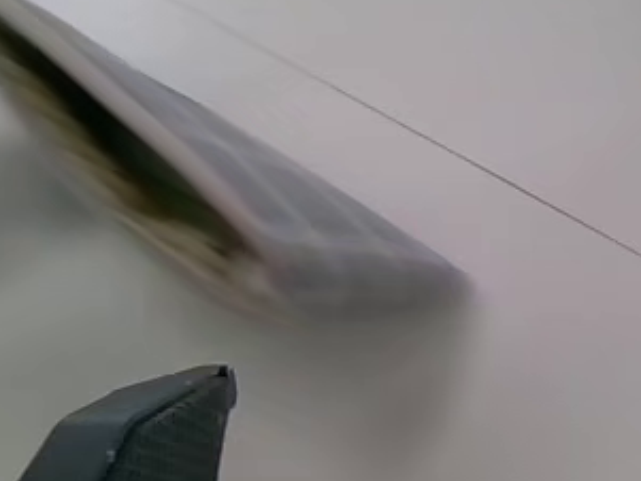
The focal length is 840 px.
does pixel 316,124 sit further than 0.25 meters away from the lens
yes
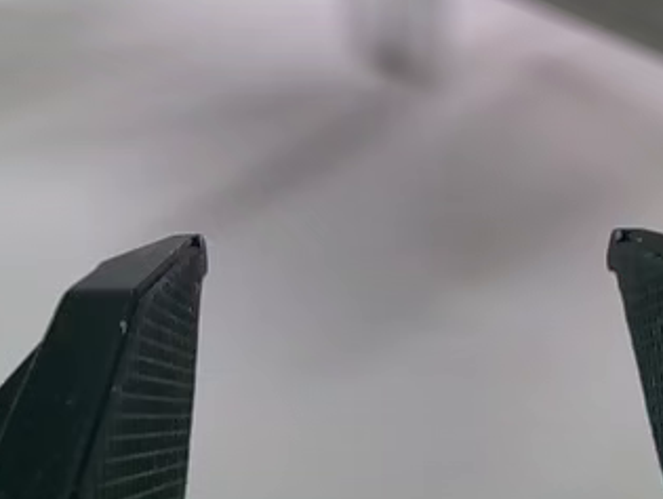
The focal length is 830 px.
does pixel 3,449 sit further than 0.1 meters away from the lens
no
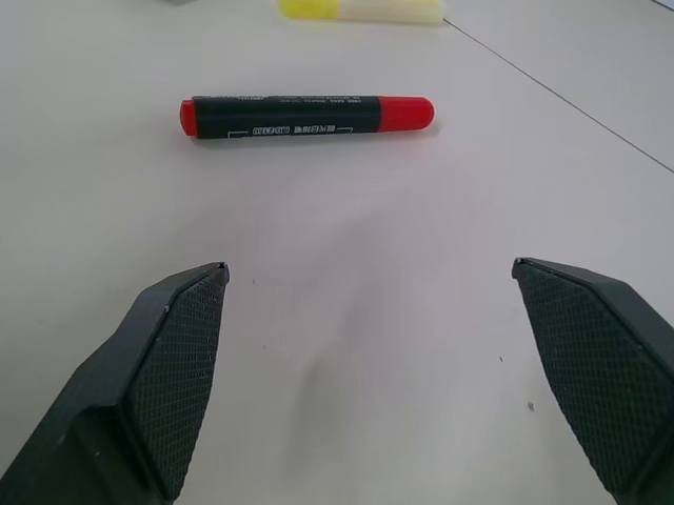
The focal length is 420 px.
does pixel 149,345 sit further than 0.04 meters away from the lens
yes
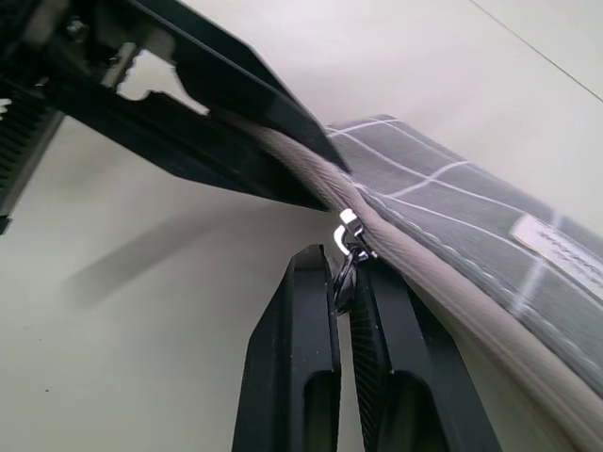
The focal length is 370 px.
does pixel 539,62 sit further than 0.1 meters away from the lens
yes
